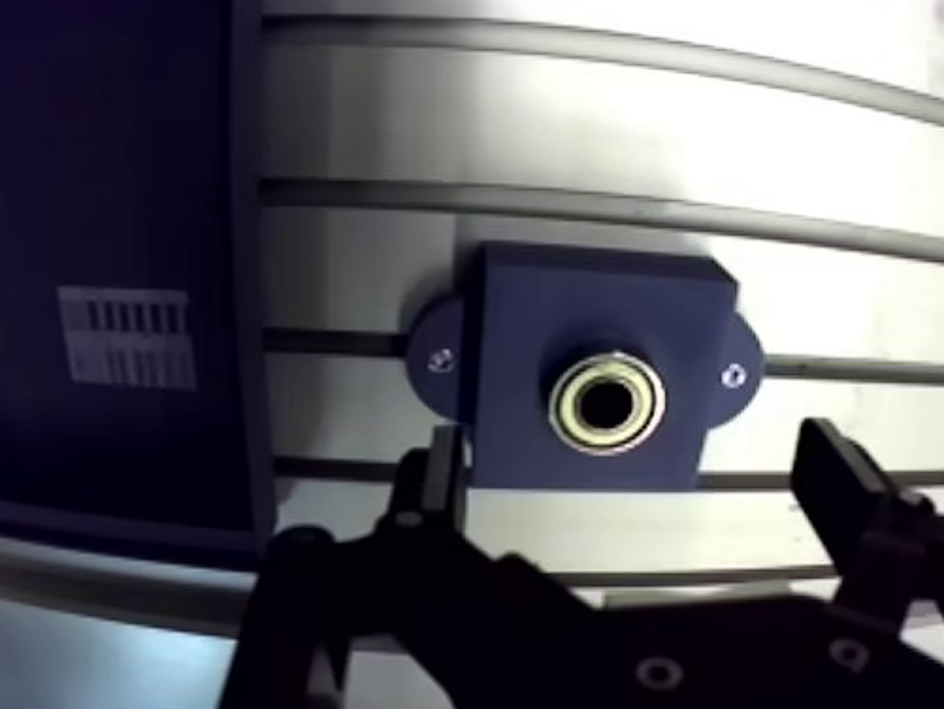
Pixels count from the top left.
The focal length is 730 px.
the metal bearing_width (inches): 1.3
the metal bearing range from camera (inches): 8.4
